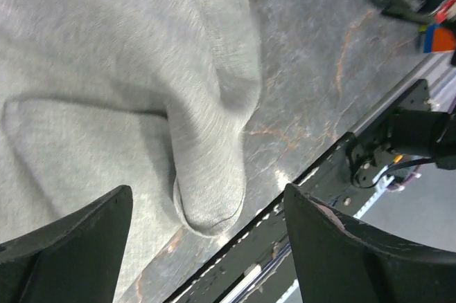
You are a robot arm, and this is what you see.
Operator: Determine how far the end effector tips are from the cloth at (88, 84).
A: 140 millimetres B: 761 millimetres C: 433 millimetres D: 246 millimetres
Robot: A: 140 millimetres
